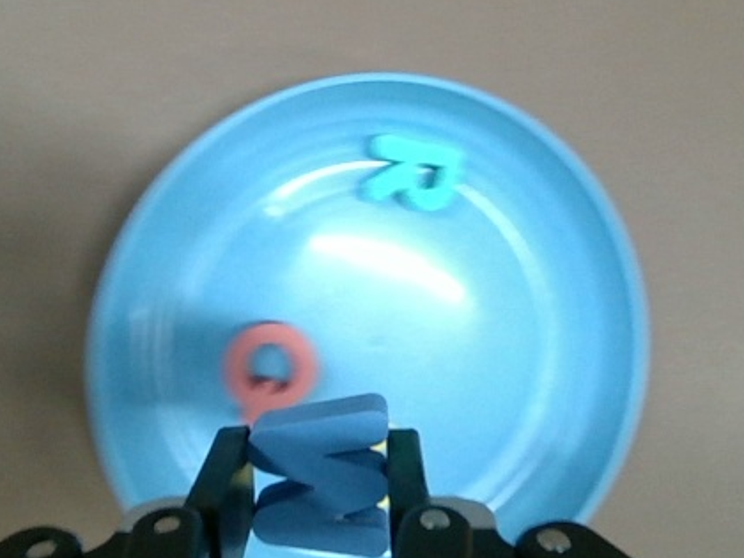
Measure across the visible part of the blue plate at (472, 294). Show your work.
True span ≈ 19.3 cm
Opposite edges: (103, 277), (645, 322)
Span in pixels = √((645 - 103)² + (322 - 277)²) = 544 px
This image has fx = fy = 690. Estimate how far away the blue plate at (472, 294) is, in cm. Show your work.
Depth = focal length × true span / span in pixels = 690 × 19.3 / 544 = 24.5 cm
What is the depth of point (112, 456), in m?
0.219
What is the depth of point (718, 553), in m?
0.295
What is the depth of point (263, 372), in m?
0.247
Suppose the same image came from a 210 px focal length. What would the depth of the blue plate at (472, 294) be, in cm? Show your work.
Depth = focal length × true span / span in pixels = 210 × 19.3 / 544 = 7.5 cm
